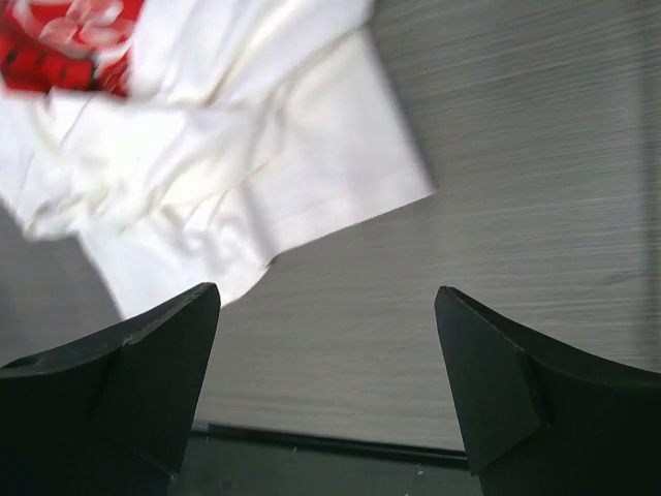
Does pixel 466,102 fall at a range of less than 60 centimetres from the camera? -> yes
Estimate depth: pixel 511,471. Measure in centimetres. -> Depth: 8.8 centimetres.
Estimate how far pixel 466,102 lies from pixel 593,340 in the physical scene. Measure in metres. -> It's about 0.183 metres.
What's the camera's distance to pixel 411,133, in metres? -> Roughly 0.278 metres.
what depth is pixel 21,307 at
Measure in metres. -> Roughly 0.483 metres from the viewpoint.
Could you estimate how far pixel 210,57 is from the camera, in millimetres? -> Its depth is about 276 millimetres.
